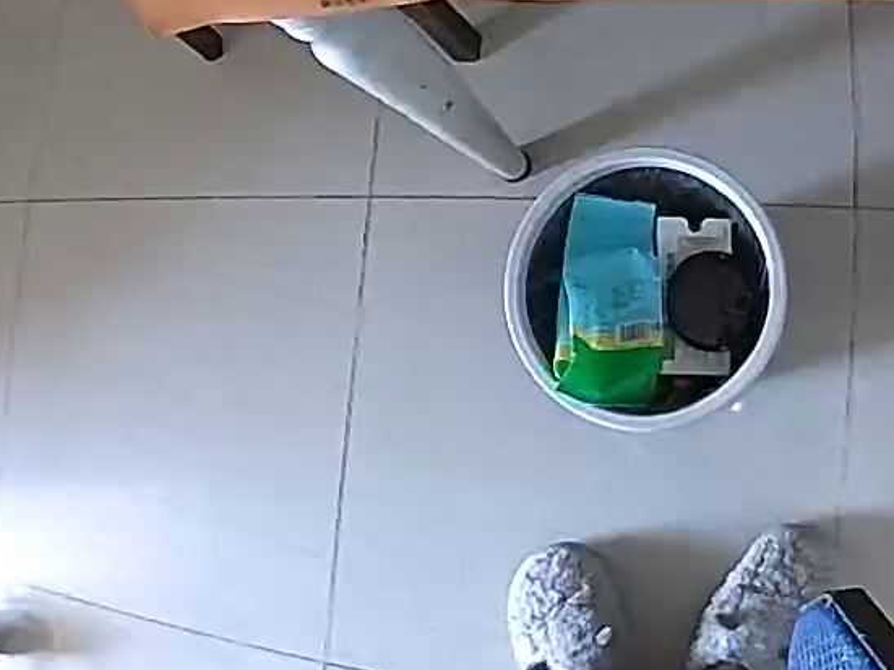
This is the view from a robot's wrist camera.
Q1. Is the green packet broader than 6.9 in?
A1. No.

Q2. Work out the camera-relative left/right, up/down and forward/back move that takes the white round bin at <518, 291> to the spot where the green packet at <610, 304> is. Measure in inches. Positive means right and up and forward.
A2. (+3.0, -0.5, -1.7)

